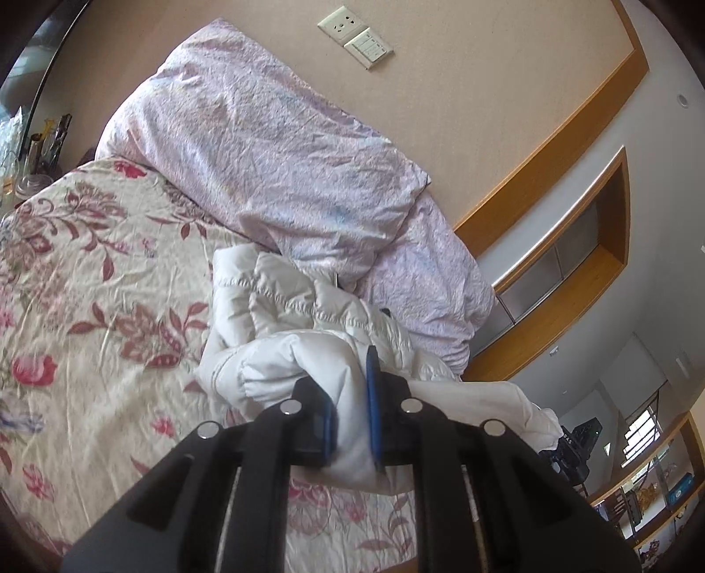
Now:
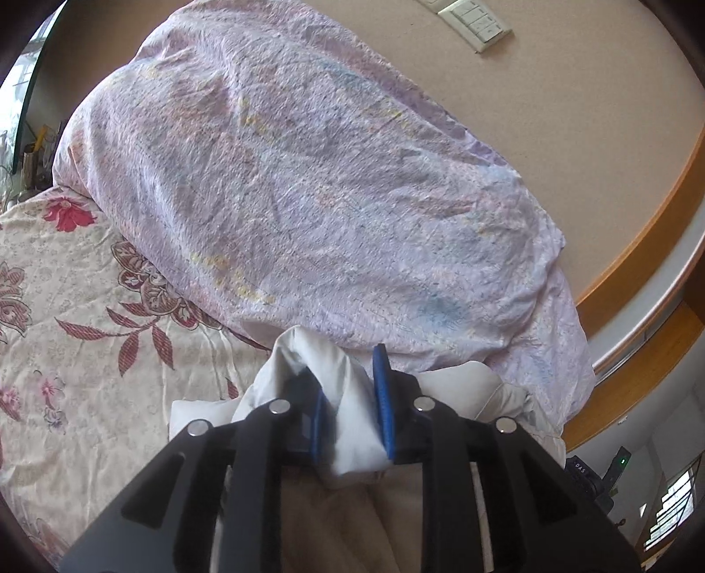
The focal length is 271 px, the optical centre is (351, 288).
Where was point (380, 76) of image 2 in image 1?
[304, 94]
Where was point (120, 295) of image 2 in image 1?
[174, 208]
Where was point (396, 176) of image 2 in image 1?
[311, 147]
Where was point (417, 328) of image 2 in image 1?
[327, 222]
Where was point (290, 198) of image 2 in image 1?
[261, 160]
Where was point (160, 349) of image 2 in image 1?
[200, 230]
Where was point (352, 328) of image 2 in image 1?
[293, 219]
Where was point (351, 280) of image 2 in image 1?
[291, 198]
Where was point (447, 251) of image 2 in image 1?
[340, 182]
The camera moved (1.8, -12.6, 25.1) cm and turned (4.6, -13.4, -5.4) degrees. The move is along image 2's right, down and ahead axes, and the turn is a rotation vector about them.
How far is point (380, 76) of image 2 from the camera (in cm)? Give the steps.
In image 1: (304, 94)
Lens distortion: too large to triangulate
Depth by eye ≈ 22.4 cm
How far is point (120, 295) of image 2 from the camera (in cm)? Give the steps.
In image 1: (174, 208)
Lens distortion: too large to triangulate
Depth by eye ≈ 17.2 cm
